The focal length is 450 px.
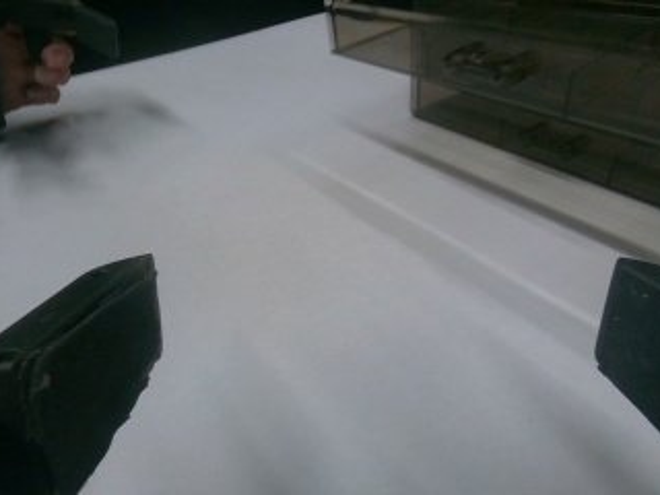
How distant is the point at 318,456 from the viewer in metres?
0.146

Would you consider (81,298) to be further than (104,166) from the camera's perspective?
No

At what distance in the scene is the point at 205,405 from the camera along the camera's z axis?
16.5cm

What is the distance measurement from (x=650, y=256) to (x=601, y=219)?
0.105ft

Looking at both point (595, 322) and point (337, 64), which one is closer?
point (595, 322)

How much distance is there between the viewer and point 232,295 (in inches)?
8.23

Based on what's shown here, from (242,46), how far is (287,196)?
1.233ft

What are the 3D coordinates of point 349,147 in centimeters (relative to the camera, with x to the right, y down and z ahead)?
(1.4, -7.1, 31.8)

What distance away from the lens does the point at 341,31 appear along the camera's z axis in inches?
10.10

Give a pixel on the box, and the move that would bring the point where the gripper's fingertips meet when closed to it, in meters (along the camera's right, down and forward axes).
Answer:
[617,93], offset (0.092, -0.060, 0.043)

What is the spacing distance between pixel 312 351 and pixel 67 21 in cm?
31.6

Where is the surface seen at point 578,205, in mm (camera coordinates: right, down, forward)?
(135, -23, 241)

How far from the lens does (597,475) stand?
0.134 m

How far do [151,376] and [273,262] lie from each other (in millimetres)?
77

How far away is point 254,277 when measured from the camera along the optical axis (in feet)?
0.715

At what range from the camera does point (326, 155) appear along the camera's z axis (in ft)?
1.022

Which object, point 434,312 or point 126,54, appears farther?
point 126,54

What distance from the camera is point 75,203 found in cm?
29.0
